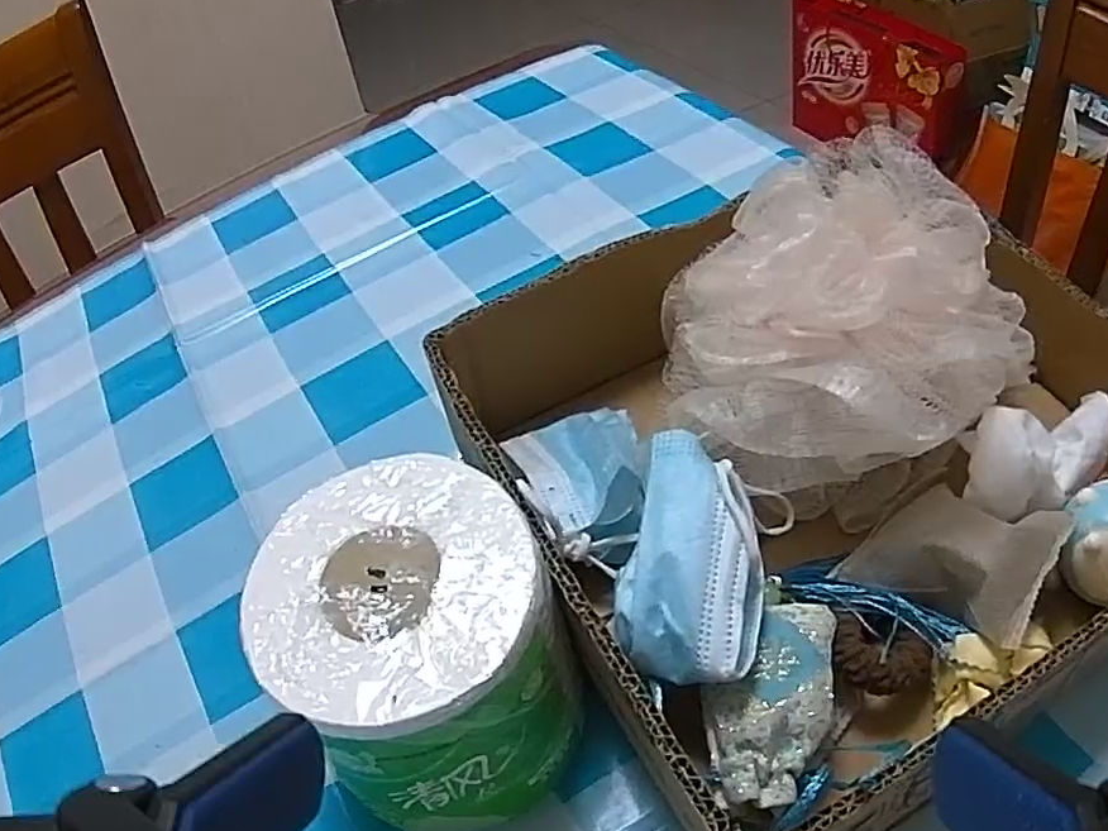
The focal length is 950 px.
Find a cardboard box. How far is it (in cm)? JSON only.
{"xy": [573, 338], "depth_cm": 42.6}
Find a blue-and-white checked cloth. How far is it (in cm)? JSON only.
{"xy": [24, 624], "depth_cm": 41.6}
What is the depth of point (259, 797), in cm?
11.8
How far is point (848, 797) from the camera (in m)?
0.258
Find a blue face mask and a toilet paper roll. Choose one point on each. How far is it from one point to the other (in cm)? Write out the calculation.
Blue face mask: pixel (686, 601), depth ~ 30.1 cm
Toilet paper roll: pixel (397, 612), depth ~ 27.7 cm
Difference across the image ~ 8.8 cm
Depth difference = 30.1 - 27.7 = 2.4 cm
Total distance = sqrt(difference across the image**2 + depth difference**2) = sqrt(8.8**2 + 2.4**2) = 9.1 cm
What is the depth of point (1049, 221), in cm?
146.0
